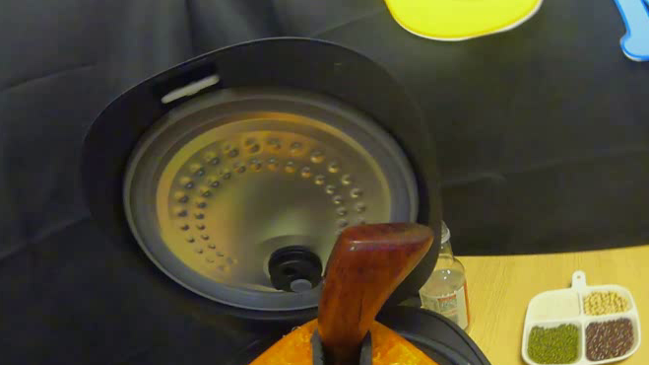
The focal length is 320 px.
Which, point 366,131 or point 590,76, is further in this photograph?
point 590,76

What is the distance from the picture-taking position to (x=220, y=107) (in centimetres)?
14.0

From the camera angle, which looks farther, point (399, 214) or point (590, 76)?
point (590, 76)

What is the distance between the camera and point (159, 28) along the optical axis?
726 mm

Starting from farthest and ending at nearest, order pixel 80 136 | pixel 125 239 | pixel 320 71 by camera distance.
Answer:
pixel 80 136, pixel 125 239, pixel 320 71

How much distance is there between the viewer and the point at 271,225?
0.20m

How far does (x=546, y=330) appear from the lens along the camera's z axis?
29.9 centimetres

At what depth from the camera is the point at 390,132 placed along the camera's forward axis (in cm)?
15.7

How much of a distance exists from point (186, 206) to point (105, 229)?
65mm

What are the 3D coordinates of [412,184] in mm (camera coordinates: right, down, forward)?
(51, 2, 177)

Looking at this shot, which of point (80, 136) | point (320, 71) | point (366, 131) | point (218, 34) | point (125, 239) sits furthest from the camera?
point (218, 34)

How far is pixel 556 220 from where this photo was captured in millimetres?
487

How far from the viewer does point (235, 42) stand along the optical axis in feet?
2.32

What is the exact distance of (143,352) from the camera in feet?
1.87

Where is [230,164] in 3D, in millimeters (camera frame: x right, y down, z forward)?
(-53, -12, 172)

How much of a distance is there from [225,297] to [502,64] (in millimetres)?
569

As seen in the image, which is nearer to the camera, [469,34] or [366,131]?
[366,131]

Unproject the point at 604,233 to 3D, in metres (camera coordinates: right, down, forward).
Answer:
(0.562, 0.116, 0.434)

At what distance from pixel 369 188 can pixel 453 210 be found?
471 mm

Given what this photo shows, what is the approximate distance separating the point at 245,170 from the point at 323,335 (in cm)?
11.1

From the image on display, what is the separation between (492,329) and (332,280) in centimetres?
41.0

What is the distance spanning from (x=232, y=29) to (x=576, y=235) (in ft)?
3.20

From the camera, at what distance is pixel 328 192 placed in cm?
19.3
